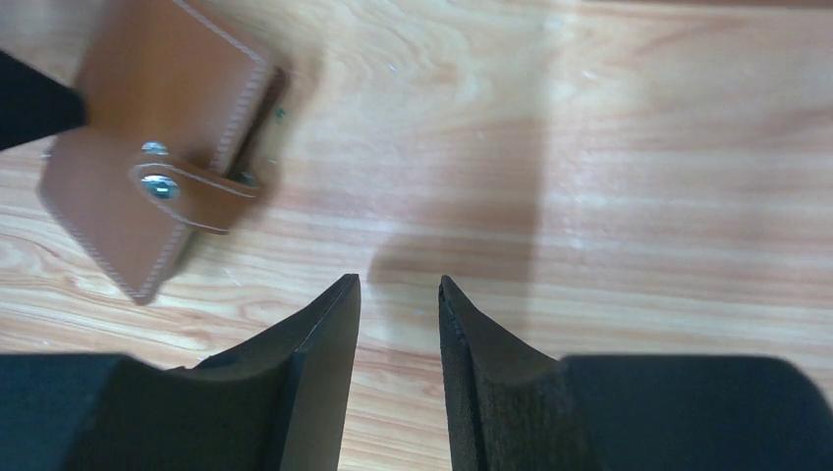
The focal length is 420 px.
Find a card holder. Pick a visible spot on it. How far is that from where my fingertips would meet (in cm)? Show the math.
Where the fingertips would meet: pixel (395, 288), depth ≈ 14.9 cm
Card holder: pixel (148, 182), depth ≈ 13.1 cm
Forward = object depth − fingertip depth = 13.1 − 14.9 = -1.8 cm
Right of the fingertips ≈ -7.6 cm
Down from the fingertips ≈ -3.5 cm
Total distance = √(forward² + right² + down²) = √((-1.8)² + (-7.6)² + (-3.5)²) = 8.6 cm
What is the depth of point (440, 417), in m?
0.166
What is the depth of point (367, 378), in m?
0.170
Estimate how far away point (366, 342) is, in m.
0.167
